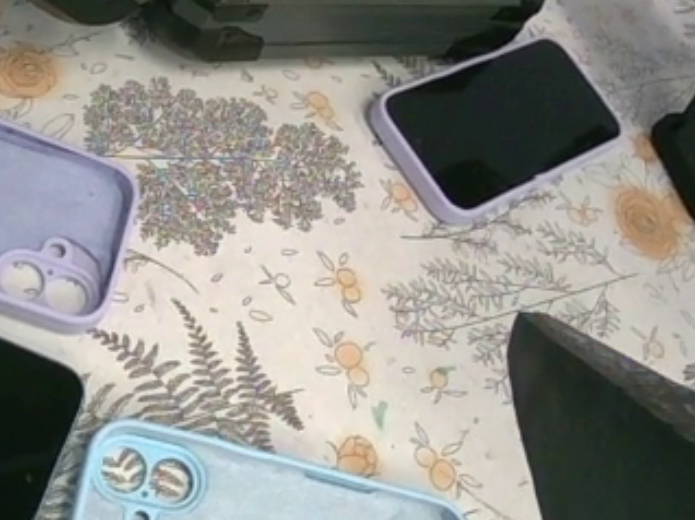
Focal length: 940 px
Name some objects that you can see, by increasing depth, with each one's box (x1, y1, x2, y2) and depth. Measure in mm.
1. lavender phone case: [367, 39, 619, 225]; 449 mm
2. black smartphone: [369, 39, 621, 223]; 468 mm

